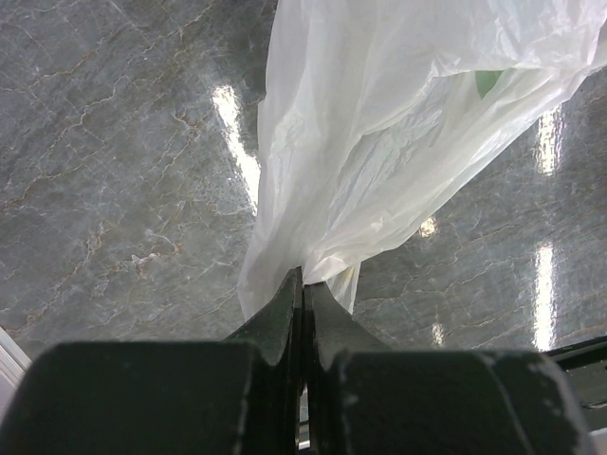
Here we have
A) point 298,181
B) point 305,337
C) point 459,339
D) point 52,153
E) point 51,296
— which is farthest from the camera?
point 459,339

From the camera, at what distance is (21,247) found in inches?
10.40

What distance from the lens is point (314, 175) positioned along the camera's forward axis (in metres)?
0.142

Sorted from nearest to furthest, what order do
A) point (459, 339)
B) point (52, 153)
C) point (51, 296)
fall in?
point (52, 153), point (51, 296), point (459, 339)

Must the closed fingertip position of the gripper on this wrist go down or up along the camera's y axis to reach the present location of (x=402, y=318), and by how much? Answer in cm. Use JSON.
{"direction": "down", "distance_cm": 6.2}

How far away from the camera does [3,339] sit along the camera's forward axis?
0.298m

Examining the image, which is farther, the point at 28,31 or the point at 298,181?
the point at 28,31

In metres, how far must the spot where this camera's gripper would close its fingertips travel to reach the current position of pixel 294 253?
0.011

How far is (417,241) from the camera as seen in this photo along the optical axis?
0.971ft

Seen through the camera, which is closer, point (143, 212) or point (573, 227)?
point (143, 212)

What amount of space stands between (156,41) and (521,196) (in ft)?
0.911

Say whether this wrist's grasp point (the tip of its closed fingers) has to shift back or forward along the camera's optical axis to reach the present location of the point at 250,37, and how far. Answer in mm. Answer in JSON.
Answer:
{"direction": "forward", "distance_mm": 71}

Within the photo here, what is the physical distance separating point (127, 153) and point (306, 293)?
0.187 meters

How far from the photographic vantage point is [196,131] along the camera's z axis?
0.241 meters

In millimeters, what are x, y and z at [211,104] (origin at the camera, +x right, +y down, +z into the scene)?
(-62, -79, 235)

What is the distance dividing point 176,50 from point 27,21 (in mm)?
80

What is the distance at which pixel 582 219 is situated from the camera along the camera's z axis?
30.3 cm

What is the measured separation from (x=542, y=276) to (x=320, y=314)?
1.007ft

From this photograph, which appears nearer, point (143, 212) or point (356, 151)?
point (356, 151)

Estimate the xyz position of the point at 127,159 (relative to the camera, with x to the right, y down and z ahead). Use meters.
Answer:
(-0.120, -0.046, 0.244)

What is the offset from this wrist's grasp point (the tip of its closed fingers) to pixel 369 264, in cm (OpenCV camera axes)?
(5.1, 1.1, 15.2)

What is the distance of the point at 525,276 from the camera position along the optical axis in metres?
0.323

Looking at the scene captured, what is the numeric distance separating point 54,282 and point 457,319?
33.7 centimetres

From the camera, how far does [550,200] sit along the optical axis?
29.2 cm

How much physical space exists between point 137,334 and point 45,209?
122 mm

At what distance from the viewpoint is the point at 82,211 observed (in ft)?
0.843

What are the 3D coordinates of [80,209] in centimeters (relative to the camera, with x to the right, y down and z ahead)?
(-15.9, -1.3, 25.6)
